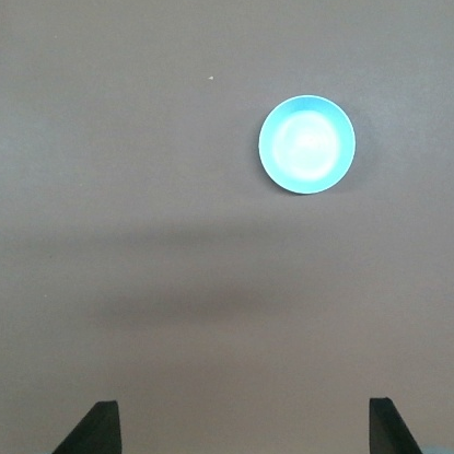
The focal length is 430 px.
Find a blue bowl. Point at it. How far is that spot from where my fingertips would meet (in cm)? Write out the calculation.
Where the fingertips would meet: at (245, 406), depth ≈ 16.4 cm
Blue bowl: at (307, 136), depth ≈ 56.3 cm
Forward = object depth - fingertip depth = 56.3 - 16.4 = 39.9 cm
Right of the fingertips ≈ 5.7 cm
Down from the fingertips ≈ -21.4 cm
Total distance = sqrt(forward^2 + right^2 + down^2) = sqrt(39.9^2 + 5.7^2 + (-21.4)^2) = 45.6 cm
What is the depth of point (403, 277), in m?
0.60
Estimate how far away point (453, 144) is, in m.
0.56
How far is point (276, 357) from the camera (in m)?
0.62
